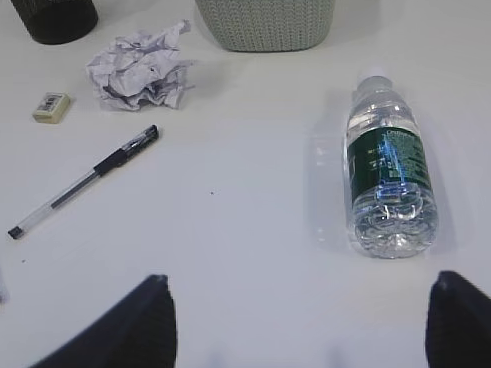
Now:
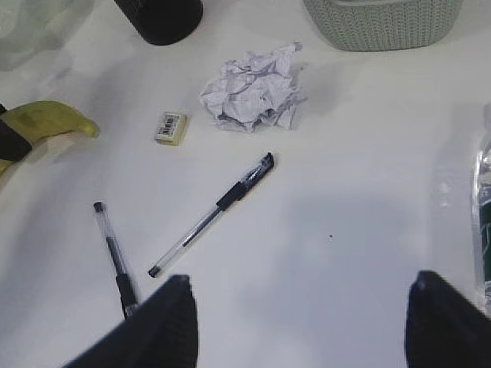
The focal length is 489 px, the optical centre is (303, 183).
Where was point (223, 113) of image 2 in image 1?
[109, 85]
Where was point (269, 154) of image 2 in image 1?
[154, 126]
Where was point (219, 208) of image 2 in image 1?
[96, 173]
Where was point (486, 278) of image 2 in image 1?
[353, 201]
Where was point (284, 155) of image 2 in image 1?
[168, 130]
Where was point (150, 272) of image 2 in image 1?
[11, 232]
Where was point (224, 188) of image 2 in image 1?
[104, 157]
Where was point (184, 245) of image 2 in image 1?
[53, 206]
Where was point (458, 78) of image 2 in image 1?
[331, 72]
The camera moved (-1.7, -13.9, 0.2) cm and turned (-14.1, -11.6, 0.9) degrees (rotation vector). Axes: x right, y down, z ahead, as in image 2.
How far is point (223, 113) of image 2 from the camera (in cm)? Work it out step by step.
Match in image 1: (109, 85)
Lens distortion: small
Corrected for the turn = (109, 85) rotated by (14.1, 11.6, -0.9) degrees = (204, -37)
Disparity in y = -37 - 113 = -150 px
Pixels from centre = -37 - 183 = -220 px
Depth = (focal length · move down - pixels from centre · move ahead) / disparity = (489 · (-13.9) - (-220) · 0.2) / (-150) = (-6797.1 - (-44)) / (-150) = -6753.1 / (-150) = 45.0 cm
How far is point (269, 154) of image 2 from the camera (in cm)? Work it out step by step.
Match in image 1: (154, 126)
Lens distortion: small
Corrected for the turn = (154, 126) rotated by (14.1, 11.6, -0.9) degrees = (250, 4)
Disparity in y = 4 - 154 = -150 px
Pixels from centre = 4 - 183 = -179 px
Depth = (focal length · move down - pixels from centre · move ahead) / disparity = (489 · (-13.9) - (-179) · 0.2) / (-150) = (-6797.1 - (-35.8)) / (-150) = -6761.3 / (-150) = 45.1 cm
